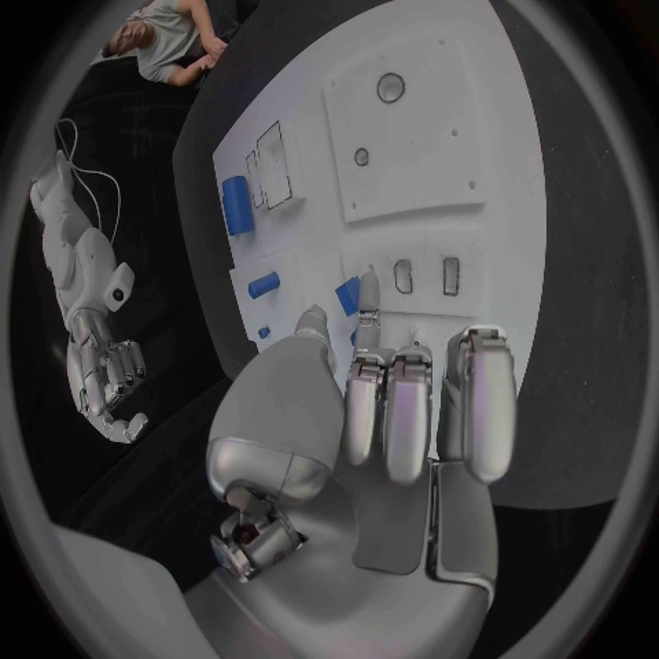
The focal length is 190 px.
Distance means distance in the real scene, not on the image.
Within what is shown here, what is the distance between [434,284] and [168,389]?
1262 mm

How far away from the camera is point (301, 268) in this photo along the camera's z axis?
206mm

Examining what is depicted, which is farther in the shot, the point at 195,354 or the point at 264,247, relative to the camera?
the point at 195,354

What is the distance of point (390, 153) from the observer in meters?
0.109

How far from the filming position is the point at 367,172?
0.406ft

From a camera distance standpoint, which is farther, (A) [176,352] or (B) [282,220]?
(A) [176,352]

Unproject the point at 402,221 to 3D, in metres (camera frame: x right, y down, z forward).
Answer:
(0.055, -0.069, 0.132)

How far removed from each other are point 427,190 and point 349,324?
4.99 inches

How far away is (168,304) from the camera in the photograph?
0.771 meters

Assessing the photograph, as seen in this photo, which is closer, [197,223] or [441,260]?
[441,260]

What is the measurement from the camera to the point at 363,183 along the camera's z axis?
12.9 cm

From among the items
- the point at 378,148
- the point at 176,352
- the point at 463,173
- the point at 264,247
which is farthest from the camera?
the point at 176,352

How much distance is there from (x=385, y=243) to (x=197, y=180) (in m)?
0.398

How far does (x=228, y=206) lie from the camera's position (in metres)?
0.192

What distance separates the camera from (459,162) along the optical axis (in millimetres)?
87

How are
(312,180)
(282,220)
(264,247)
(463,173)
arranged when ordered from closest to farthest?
1. (463,173)
2. (312,180)
3. (282,220)
4. (264,247)

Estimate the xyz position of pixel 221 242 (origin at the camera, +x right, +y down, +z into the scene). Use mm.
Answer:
(-201, -131, 293)

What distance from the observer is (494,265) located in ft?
0.338

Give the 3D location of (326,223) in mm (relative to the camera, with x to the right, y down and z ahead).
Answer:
(-6, -84, 169)

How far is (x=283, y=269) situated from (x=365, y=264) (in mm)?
99

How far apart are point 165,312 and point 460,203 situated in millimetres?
1186

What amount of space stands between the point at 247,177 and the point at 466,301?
0.867 feet

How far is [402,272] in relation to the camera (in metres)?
0.140
